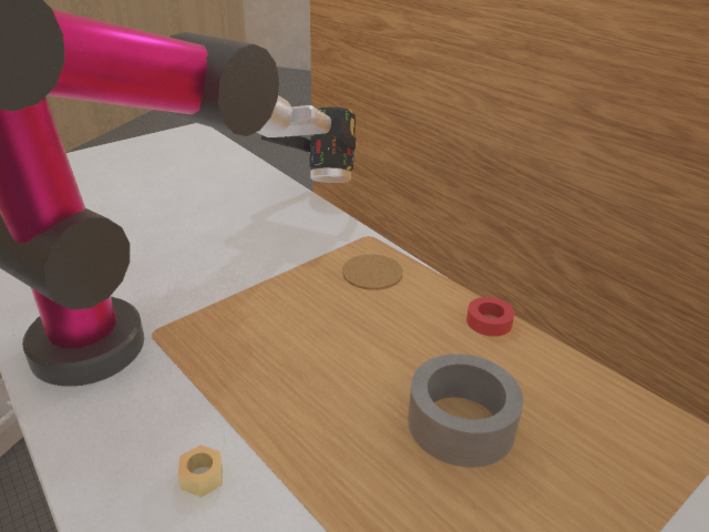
* **proximity winner the jar at (331, 151) vs the spot at (433, 78):** The jar at (331, 151)
* **the nut at (202, 480) range from camera:** 54.2 centimetres
* **distance from camera to the spot at (591, 319):** 108.1 centimetres
* **greater camera distance (the spot at (554, 77), the spot at (27, 54)):** The spot at (554, 77)
* **the spot at (133, 316) camera range:** 71.4 centimetres
* **greater camera distance (the spot at (133, 289), the spot at (104, 328)):** The spot at (133, 289)
